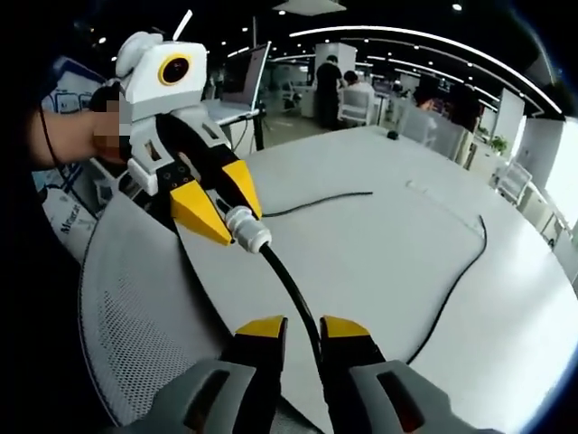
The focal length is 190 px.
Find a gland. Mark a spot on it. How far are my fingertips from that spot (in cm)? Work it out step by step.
Where the fingertips would meet: pixel (302, 312), depth ≈ 12.5 cm
Gland: pixel (247, 227), depth ≈ 10.9 cm
Ahead = object depth - fingertip depth = 10.9 - 12.5 = -1.6 cm
Right of the fingertips ≈ -3.3 cm
Down from the fingertips ≈ -6.0 cm
Distance = √(ahead² + right² + down²) = √((-1.6)² + (-3.3)² + (-6.0)²) = 7.0 cm
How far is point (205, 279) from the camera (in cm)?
27.5
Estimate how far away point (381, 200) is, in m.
0.438
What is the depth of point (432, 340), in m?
0.196
